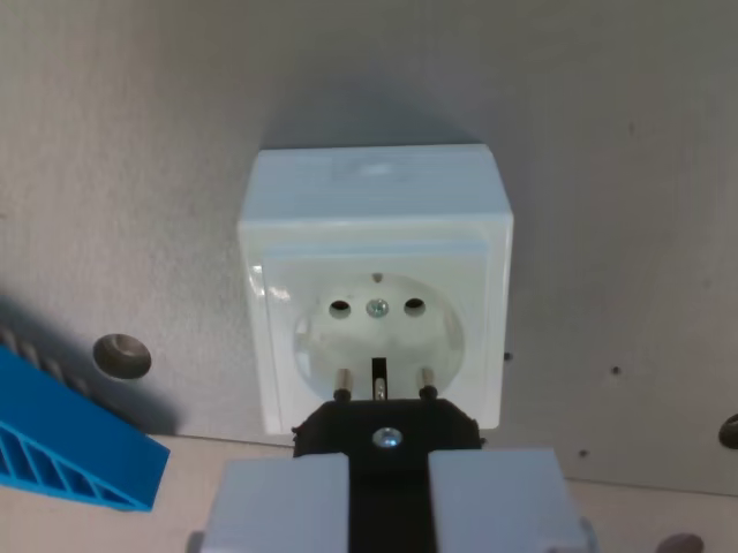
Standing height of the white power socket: 50 millimeters
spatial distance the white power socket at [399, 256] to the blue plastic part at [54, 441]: 126 millimeters
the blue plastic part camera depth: 205 millimeters
